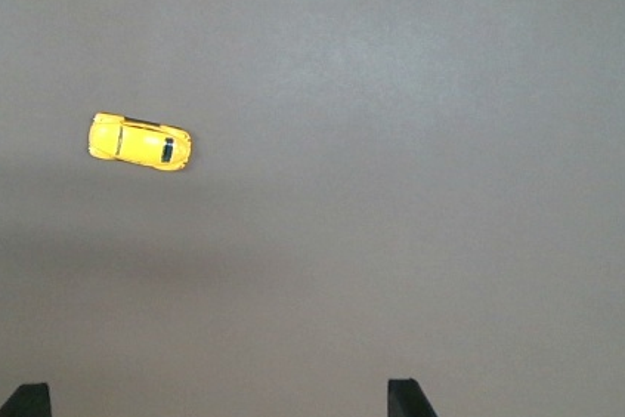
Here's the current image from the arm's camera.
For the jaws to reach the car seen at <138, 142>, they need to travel eleven centimetres left, five centimetres up and forty-two centimetres forward.
